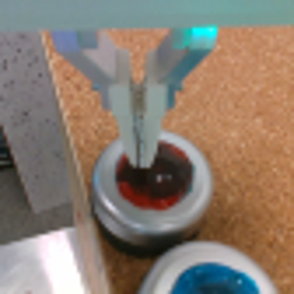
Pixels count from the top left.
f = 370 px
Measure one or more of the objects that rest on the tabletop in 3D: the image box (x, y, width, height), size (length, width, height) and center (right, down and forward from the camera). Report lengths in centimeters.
silver jar with red top: [91, 133, 123, 115], [6.5, 5.8, 4.7], [0.3, 2.7, 20.6] cm

